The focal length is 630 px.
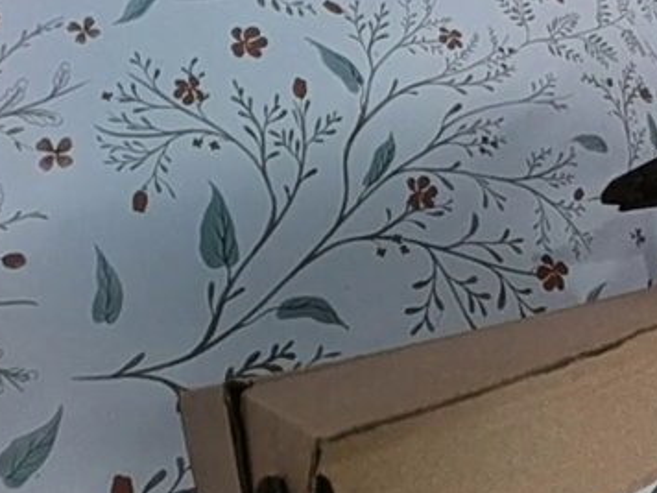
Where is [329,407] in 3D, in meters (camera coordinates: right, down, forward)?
(0.000, 0.028, 0.107)

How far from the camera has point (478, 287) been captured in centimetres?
25.8

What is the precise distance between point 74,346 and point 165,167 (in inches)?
2.87

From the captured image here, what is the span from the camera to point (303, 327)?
22.6 cm

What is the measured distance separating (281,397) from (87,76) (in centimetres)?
16.3

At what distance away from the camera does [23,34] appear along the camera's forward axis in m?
0.21

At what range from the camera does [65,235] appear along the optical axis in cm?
20.3

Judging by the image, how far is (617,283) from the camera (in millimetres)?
291

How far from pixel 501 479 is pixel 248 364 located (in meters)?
0.11

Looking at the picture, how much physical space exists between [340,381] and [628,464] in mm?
79

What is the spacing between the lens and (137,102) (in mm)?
226

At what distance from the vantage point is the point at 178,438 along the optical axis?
19.9cm

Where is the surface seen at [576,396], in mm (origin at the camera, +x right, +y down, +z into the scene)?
(58, 36, 138)

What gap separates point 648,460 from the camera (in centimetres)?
14.5

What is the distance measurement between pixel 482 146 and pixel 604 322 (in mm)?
142

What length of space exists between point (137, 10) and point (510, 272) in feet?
0.63

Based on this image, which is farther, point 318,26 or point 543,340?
point 318,26

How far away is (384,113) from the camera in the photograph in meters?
0.27

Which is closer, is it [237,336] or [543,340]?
[543,340]

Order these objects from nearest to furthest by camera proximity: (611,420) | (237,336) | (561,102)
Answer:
(611,420), (237,336), (561,102)

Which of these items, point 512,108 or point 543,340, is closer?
point 543,340

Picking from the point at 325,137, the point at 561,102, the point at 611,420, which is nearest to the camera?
the point at 611,420

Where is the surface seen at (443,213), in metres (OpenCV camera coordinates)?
(0.049, -0.014, 0.262)
